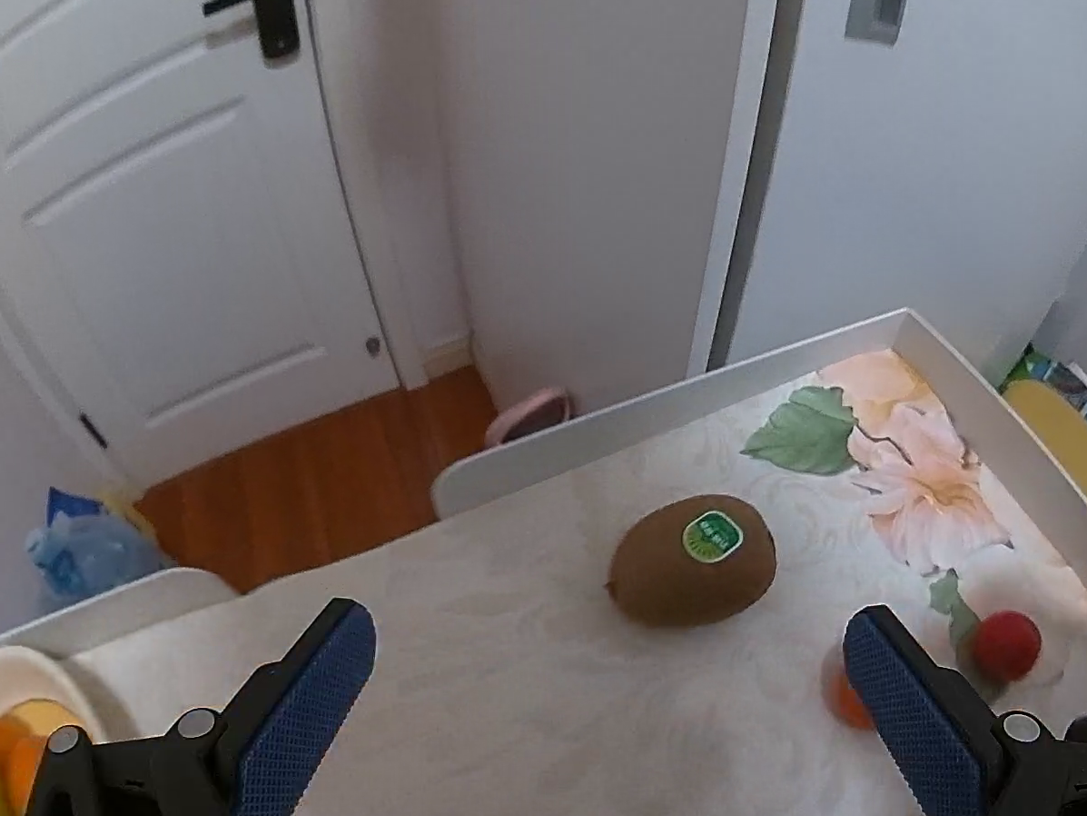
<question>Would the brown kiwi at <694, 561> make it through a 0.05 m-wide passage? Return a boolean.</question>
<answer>False</answer>
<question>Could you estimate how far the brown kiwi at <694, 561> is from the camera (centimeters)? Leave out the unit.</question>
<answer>19.0</answer>
